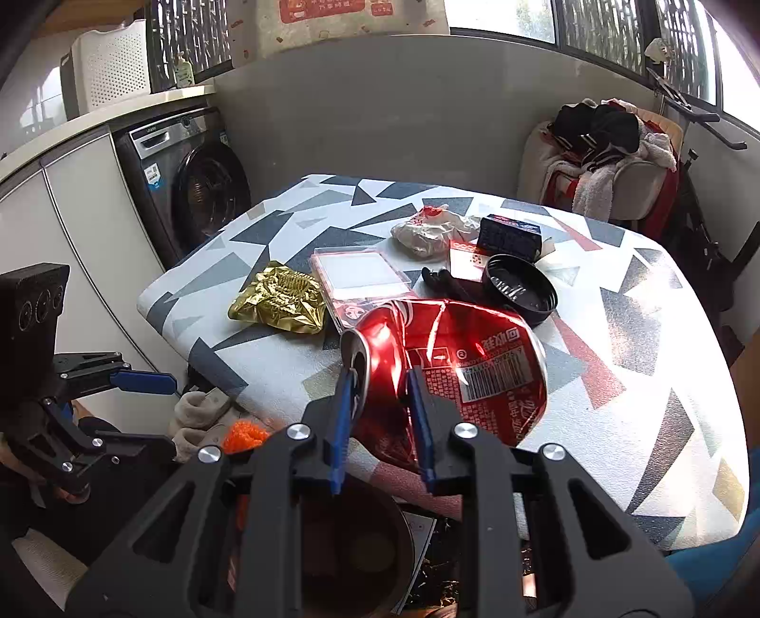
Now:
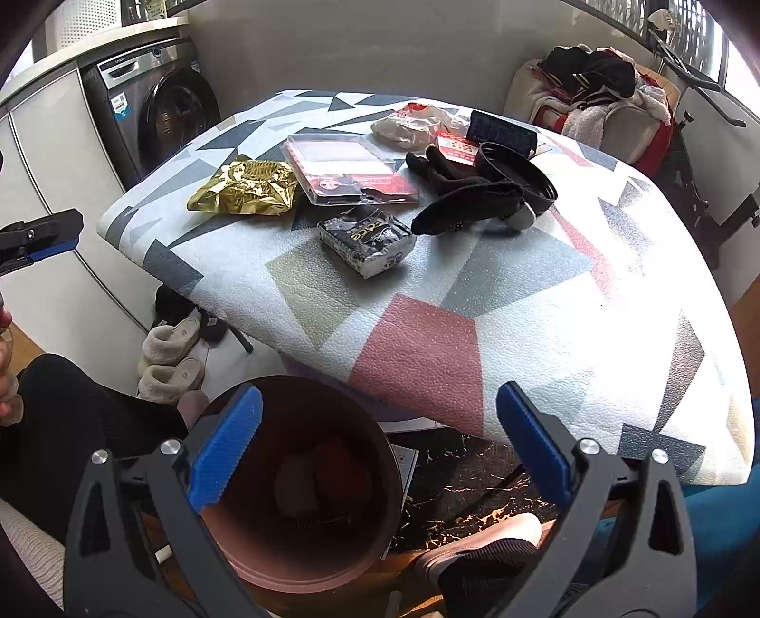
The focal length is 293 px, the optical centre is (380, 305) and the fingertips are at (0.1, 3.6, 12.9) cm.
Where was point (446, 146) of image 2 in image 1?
[458, 257]
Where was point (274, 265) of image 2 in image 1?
[309, 383]
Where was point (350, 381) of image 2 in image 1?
[370, 481]
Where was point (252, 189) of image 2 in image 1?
[287, 306]
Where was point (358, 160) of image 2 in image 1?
[378, 284]
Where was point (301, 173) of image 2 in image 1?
[329, 298]
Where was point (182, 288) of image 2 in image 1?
[228, 391]
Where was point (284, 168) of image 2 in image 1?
[313, 287]
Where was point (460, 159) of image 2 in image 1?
[471, 269]
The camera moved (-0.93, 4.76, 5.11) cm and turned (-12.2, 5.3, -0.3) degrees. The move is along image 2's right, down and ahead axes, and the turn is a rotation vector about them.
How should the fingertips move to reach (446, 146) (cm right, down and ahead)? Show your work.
Match in image 1: (458, 257)
Lens distortion: too large to triangulate
Depth ≈ 27.7 cm
Right of the camera ≈ 7.1 cm
Down from the camera ≈ -17.1 cm
Offset = (right, down, depth) - fingertips = (7.1, -17.1, 27.7) - (0.1, 3.6, 12.9) = (7.0, -20.7, 14.8) cm
Between the fingers? no
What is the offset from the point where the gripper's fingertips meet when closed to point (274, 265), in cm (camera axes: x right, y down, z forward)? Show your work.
Match in image 1: (309, 383)
Lens distortion: too large to triangulate
Depth ≈ 21.8 cm
Right of the camera ≈ -8.3 cm
Down from the camera ≈ -3.1 cm
Offset = (right, down, depth) - fingertips = (-8.3, -3.1, 21.8) - (0.1, 3.6, 12.9) = (-8.4, -6.7, 8.9) cm
Between the fingers? no
